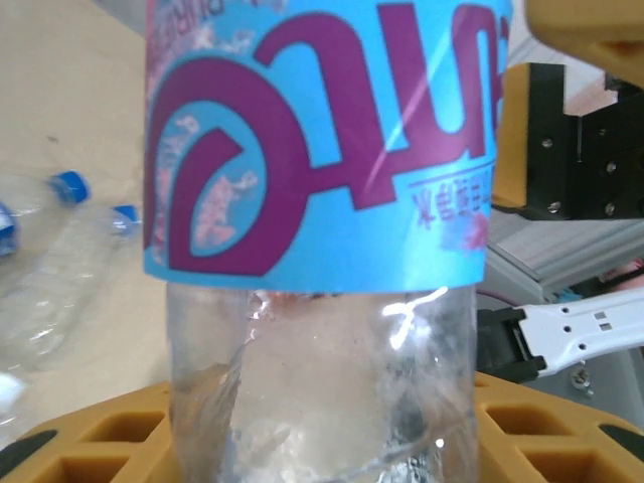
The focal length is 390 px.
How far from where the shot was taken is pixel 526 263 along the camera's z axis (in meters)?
0.720

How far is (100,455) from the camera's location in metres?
0.059

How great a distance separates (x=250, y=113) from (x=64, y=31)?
56.3 cm

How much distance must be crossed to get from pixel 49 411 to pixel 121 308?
93mm

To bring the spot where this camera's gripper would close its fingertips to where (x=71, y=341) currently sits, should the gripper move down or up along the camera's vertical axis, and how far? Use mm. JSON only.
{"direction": "down", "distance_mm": 51}

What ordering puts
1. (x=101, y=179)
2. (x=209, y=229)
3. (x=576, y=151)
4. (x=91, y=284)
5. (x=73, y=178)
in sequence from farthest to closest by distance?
1. (x=101, y=179)
2. (x=73, y=178)
3. (x=91, y=284)
4. (x=576, y=151)
5. (x=209, y=229)

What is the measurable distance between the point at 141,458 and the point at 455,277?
54mm

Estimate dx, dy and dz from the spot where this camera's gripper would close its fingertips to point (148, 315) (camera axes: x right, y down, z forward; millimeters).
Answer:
(-158, 37, 268)

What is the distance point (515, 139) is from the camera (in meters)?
0.158

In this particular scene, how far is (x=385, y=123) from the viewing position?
53mm

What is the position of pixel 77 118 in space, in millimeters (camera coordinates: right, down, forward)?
(-261, -131, 422)

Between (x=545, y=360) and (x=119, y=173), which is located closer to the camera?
(x=545, y=360)

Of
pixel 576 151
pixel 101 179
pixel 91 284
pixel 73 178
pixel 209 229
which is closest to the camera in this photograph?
pixel 209 229

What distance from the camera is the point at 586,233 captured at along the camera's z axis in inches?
25.18

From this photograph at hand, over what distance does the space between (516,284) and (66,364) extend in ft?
2.205

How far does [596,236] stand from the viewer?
0.638 m

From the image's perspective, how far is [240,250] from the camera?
0.185ft

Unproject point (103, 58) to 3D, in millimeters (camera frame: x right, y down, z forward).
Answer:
(-265, -222, 478)

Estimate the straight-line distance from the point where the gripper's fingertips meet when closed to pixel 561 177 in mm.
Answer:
133

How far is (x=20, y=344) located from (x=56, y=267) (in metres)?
0.057

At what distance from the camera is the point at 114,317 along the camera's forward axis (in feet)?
1.134

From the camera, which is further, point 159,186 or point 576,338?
point 576,338

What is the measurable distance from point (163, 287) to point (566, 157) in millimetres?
345

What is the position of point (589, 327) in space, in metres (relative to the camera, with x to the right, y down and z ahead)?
(0.246, 0.080, 0.352)

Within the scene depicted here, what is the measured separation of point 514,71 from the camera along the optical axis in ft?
0.512

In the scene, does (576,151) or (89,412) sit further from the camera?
(576,151)

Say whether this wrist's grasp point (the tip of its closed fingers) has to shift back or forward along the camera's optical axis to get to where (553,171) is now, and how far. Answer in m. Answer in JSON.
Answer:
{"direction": "forward", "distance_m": 0.065}
